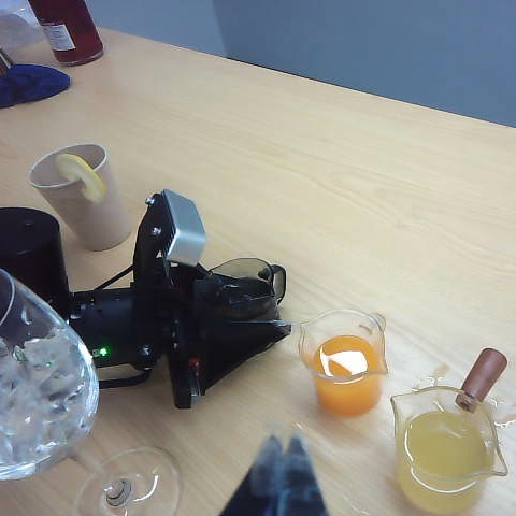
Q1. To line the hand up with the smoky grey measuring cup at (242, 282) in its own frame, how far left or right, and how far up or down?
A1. Left 72 mm, down 150 mm.

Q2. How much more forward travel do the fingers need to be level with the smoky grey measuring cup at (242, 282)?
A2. About 273 mm.

